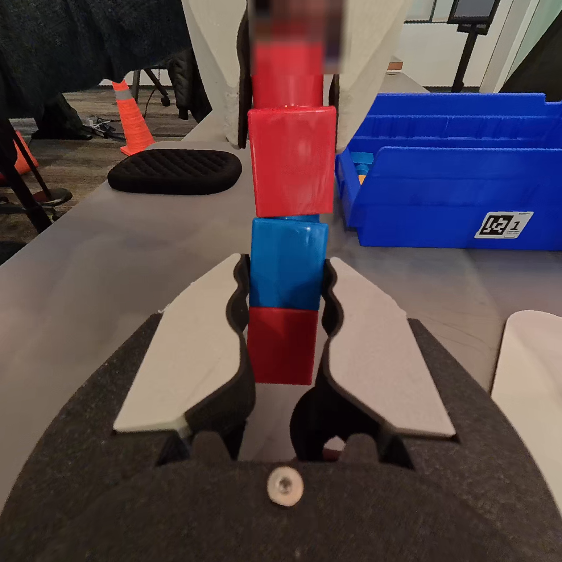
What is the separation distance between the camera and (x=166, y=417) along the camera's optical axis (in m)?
0.06

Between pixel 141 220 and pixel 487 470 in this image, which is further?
pixel 141 220

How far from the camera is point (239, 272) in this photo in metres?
0.11

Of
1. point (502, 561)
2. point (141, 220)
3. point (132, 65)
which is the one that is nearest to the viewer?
point (502, 561)

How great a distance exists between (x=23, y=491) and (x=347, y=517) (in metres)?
0.06

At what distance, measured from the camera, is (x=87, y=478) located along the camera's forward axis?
53 mm

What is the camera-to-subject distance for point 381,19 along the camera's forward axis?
3.93 inches

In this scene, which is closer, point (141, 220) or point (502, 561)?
point (502, 561)

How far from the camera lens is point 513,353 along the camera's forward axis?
0.20 metres

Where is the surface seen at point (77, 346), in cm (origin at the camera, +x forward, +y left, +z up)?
(21.9, 15.2, -4.9)

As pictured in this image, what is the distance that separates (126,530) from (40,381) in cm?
20.9

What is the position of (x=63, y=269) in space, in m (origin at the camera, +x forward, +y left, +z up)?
(0.287, 0.211, 0.011)

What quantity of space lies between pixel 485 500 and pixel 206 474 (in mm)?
49

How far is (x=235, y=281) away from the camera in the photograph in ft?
0.35

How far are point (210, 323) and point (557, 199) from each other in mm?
318

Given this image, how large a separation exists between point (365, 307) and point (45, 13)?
0.30 meters

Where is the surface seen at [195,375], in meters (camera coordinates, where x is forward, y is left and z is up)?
(0.072, 0.021, -0.023)

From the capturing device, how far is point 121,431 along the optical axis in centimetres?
6.0

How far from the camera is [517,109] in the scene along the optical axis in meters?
0.38

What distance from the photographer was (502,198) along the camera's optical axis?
25.4 centimetres

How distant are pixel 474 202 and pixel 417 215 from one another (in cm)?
4.7

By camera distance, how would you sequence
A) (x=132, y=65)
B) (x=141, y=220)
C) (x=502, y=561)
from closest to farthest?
(x=502, y=561)
(x=132, y=65)
(x=141, y=220)
